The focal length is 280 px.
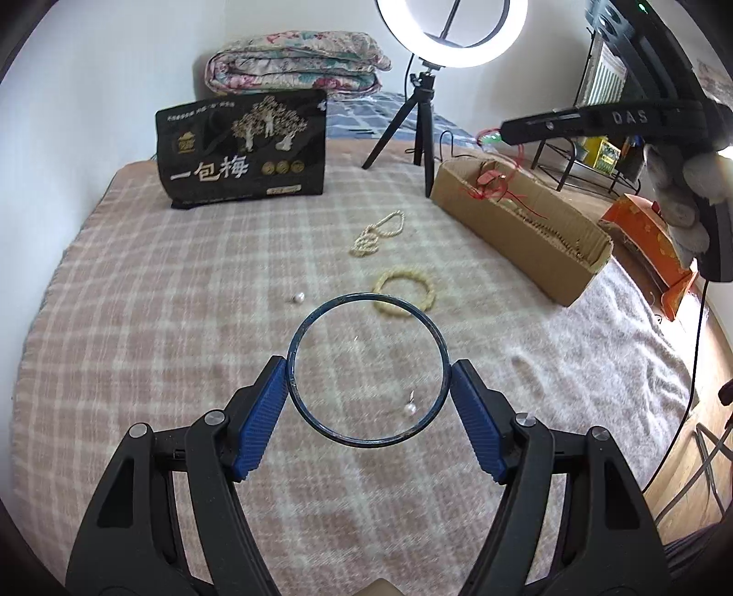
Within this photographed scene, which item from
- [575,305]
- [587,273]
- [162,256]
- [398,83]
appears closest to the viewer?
[587,273]

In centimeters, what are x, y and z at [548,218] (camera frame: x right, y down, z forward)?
(30.9, -12.0, 39.9)

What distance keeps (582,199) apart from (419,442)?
226.8 centimetres

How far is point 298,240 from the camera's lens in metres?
0.310

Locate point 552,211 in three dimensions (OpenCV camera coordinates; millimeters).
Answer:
(312, -131, 389)

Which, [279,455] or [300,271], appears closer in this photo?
[279,455]

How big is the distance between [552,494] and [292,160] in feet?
1.519

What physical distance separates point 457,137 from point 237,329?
877 mm

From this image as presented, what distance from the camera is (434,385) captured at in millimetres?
211

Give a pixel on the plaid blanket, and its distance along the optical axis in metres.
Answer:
(137, 321), 0.205 metres

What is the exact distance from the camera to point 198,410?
17.0cm

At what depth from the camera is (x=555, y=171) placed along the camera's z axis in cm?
184.1

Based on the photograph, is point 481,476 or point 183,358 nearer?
point 481,476

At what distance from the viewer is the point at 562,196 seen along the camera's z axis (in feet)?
4.931

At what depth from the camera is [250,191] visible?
1.146 feet

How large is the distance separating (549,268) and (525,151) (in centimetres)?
222.1

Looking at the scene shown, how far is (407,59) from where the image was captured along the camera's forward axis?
1.254 metres

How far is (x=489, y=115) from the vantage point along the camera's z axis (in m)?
1.619
